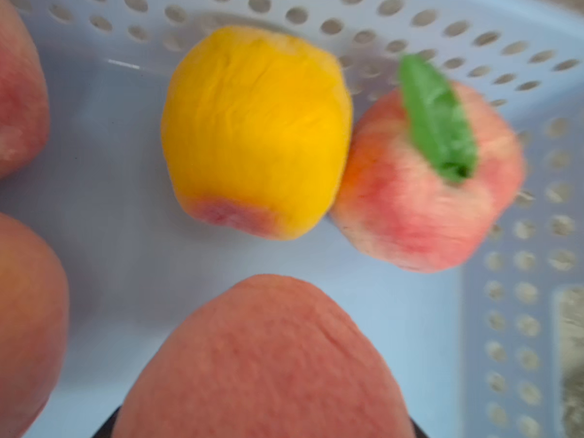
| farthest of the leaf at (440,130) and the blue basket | the blue basket |
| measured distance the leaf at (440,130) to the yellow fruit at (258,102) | 66 millimetres |
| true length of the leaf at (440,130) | 47 millimetres |
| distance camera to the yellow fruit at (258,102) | 99 millimetres |
